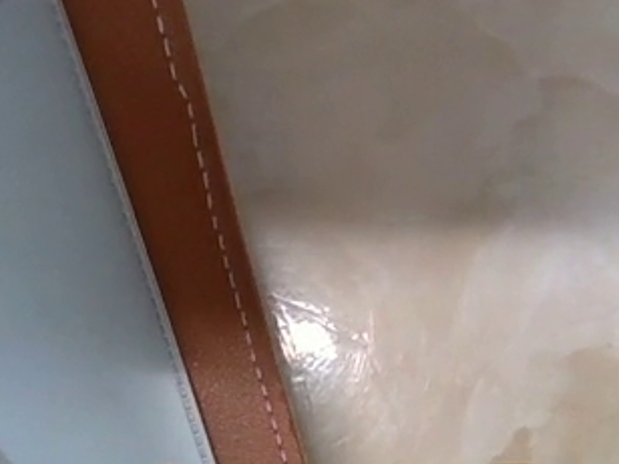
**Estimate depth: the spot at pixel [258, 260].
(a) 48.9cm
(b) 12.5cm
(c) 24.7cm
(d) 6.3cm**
(b) 12.5cm

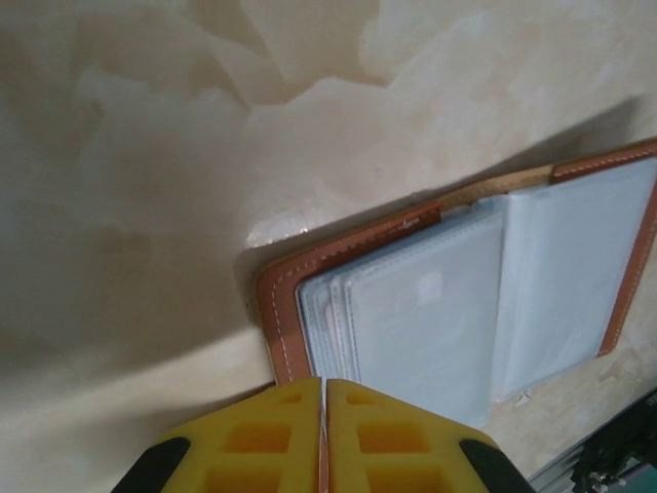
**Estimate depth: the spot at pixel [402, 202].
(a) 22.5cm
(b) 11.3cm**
(b) 11.3cm

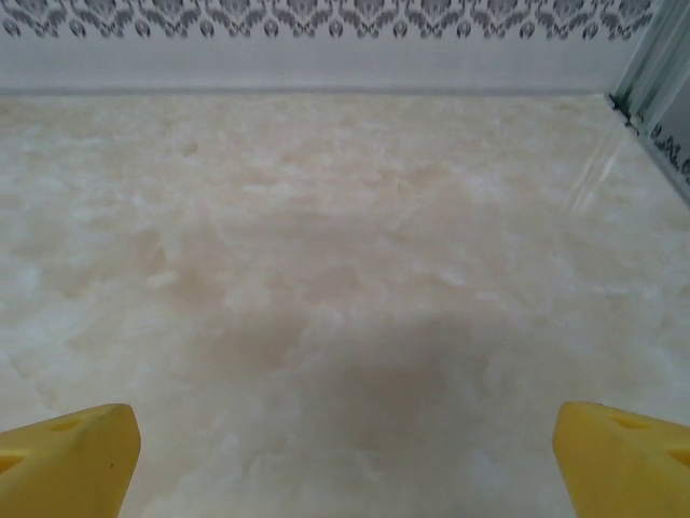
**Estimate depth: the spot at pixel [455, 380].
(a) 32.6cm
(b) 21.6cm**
(b) 21.6cm

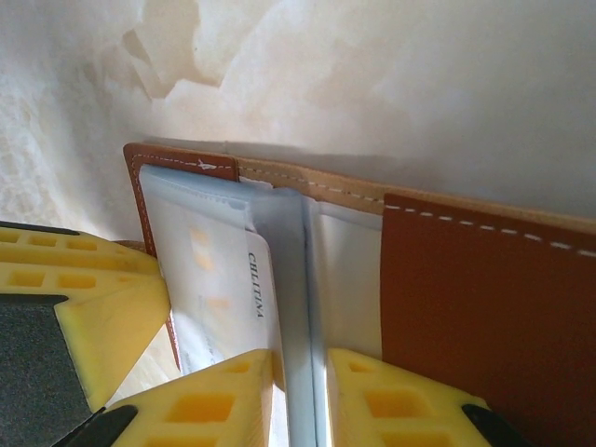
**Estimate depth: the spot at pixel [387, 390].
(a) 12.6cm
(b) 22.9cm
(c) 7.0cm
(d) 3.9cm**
(c) 7.0cm

